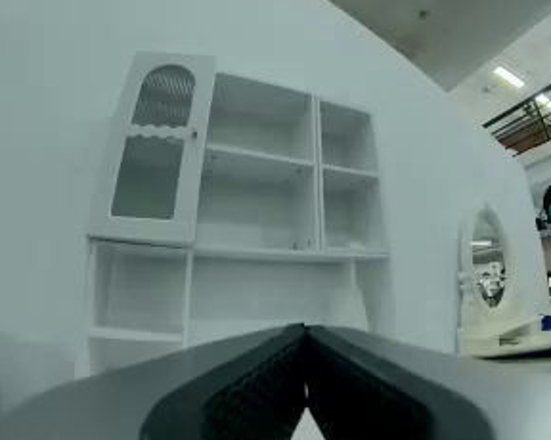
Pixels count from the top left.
Of point (x=257, y=194) and point (x=129, y=228), the one farther from the camera is point (x=257, y=194).
In this image, the depth of point (x=483, y=6) is roughly 3374 mm.
Between point (x=129, y=228) and point (x=146, y=108), the distance is 383 mm.
